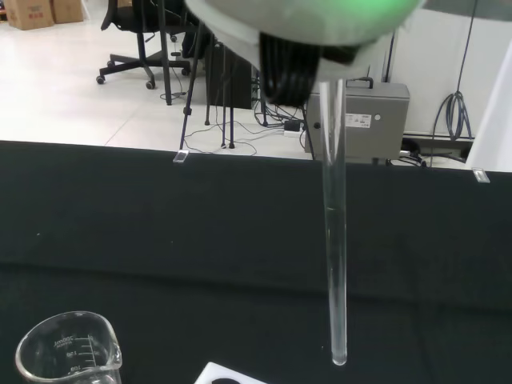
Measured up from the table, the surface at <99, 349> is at 6.4 centimeters.
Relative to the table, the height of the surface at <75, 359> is 5.3 centimeters.
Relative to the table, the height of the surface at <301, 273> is 0.0 centimeters.
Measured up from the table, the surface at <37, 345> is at 8.5 centimeters.
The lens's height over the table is 37.4 centimeters.
